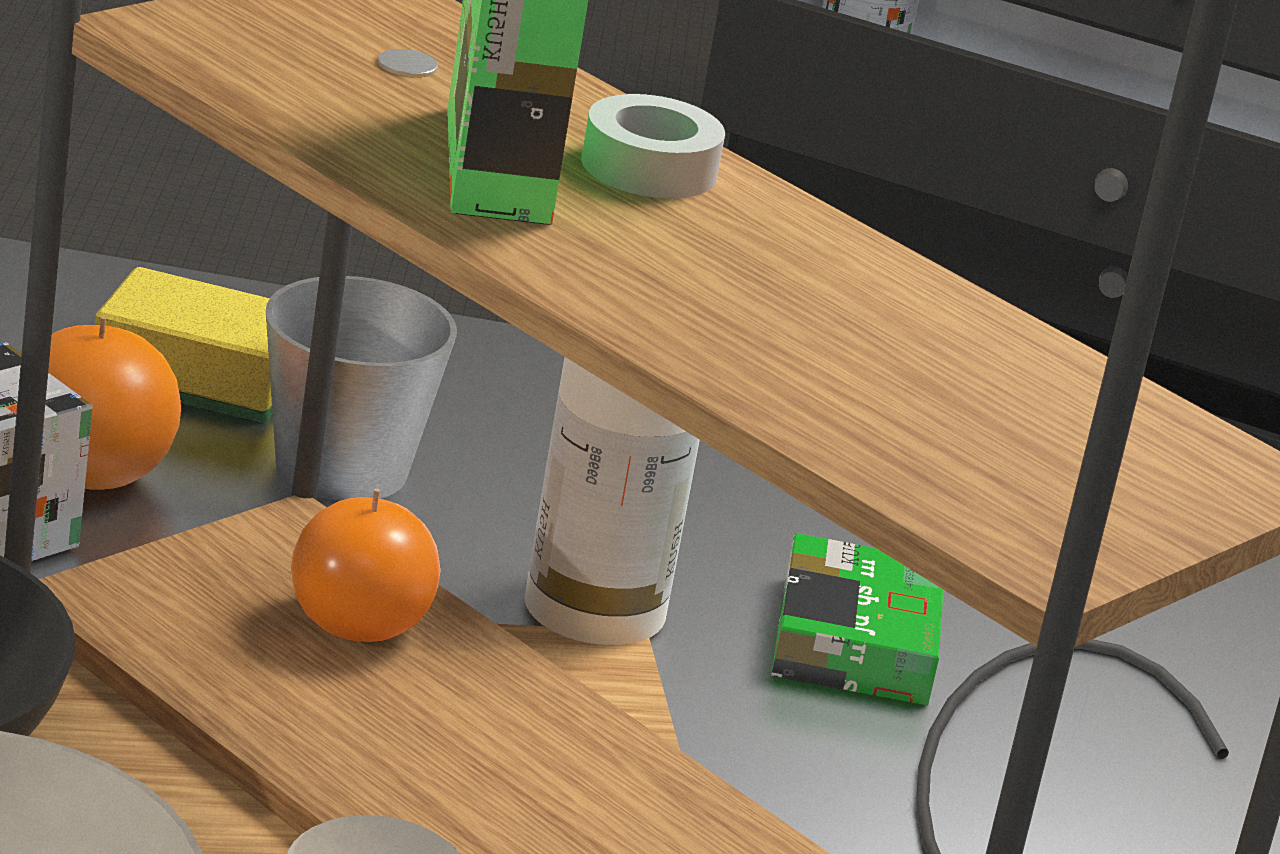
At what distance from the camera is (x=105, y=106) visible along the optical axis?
12.004ft

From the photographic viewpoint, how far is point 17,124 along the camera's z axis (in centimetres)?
358.9

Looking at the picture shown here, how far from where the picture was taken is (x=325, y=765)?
146.6cm

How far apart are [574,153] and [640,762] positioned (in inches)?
10.72

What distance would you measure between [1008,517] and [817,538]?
19.16 inches

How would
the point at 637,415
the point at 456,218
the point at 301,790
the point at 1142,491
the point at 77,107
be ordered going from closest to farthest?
the point at 1142,491 → the point at 456,218 → the point at 301,790 → the point at 637,415 → the point at 77,107

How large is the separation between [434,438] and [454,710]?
10.29 inches

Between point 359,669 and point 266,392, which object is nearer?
point 359,669

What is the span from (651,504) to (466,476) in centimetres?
17.3

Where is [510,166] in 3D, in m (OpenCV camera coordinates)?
(-0.047, -0.095, 1.314)

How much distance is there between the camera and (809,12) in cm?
303.8

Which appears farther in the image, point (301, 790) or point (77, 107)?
point (77, 107)

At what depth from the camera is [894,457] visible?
1.21 meters

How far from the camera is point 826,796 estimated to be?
153.1 centimetres

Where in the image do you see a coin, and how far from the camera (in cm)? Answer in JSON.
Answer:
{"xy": [407, 63], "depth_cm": 143.3}

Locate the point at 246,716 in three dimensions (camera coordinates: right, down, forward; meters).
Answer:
(-0.162, 0.119, 1.488)

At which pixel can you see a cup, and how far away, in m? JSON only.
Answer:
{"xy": [360, 393], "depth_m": 1.646}

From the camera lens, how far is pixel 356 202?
132.5 cm

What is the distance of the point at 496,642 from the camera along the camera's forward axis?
1.57 metres
